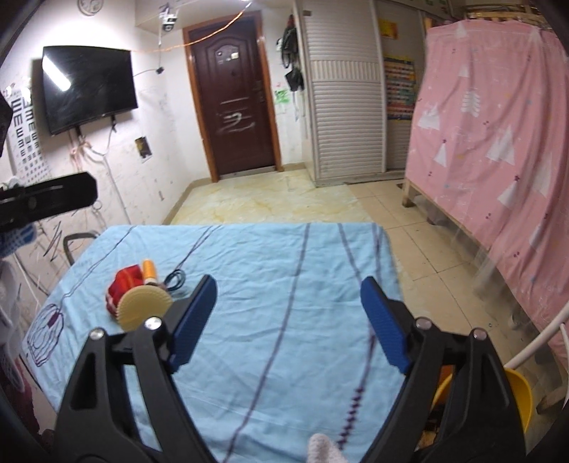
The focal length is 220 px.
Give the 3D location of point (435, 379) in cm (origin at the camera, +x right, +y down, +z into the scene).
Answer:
(4.5, 4.7, 4.3)

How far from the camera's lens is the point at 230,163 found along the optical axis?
8.584 feet

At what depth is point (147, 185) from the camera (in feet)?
5.216

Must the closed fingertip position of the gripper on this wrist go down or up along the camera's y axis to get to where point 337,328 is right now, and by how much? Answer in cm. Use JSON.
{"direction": "down", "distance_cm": 5.9}

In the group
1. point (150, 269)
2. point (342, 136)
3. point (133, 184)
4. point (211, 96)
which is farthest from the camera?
point (211, 96)

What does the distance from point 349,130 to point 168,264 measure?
1.977 metres

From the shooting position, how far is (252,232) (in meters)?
0.317

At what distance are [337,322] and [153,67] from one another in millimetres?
2578

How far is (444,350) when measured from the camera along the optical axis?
5.6 centimetres

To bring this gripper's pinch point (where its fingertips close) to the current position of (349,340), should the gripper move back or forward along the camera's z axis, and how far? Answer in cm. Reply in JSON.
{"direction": "forward", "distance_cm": 4.1}

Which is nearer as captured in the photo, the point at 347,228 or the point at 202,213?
the point at 347,228

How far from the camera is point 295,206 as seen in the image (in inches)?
74.65

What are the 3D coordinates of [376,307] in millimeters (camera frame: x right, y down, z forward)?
(41, 39, 92)

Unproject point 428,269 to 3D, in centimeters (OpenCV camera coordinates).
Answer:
(84.3, 27.1, 110.7)

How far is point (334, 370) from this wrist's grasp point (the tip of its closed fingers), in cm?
9.3

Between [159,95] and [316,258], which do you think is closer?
[316,258]

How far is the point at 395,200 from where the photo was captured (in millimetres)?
1791

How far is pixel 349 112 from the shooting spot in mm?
1760

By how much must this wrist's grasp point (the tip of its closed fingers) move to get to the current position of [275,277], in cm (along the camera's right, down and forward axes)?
(-1.6, 2.4, 11.5)

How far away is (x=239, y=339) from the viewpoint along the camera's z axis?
18.3cm

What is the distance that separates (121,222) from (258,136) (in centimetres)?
183.9

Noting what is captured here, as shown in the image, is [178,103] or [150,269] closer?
[150,269]

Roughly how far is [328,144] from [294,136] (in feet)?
2.176

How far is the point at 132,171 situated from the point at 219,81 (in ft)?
4.866

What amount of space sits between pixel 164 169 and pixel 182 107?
32.31 inches

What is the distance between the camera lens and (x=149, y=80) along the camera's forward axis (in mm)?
1475

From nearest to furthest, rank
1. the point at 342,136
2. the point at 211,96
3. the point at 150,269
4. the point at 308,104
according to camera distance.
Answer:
1. the point at 150,269
2. the point at 308,104
3. the point at 342,136
4. the point at 211,96
